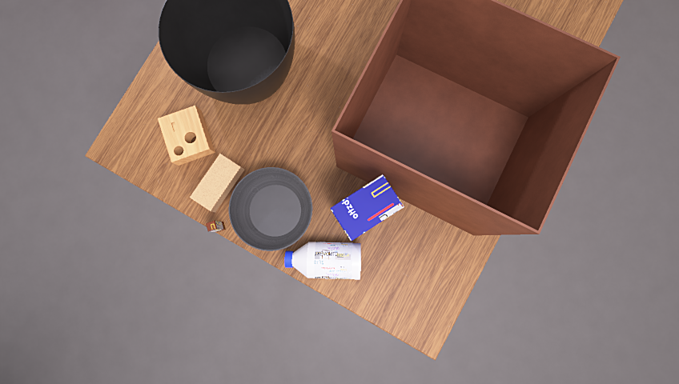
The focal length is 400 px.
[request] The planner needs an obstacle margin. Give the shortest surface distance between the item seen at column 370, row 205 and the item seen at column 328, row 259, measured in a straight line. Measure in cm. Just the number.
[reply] 0.4
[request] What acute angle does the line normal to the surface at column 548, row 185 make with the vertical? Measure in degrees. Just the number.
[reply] 90
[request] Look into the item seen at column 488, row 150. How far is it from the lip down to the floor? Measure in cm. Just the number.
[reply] 26.2
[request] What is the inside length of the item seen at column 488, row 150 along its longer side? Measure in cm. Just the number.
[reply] 28.7
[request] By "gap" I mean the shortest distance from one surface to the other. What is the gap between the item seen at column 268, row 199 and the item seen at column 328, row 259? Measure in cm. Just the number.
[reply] 0.8
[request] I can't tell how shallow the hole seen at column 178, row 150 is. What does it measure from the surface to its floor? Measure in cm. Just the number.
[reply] 3.2
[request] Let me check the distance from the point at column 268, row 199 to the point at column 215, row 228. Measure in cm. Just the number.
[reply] 11.3
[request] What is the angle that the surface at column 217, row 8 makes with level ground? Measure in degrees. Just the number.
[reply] 75
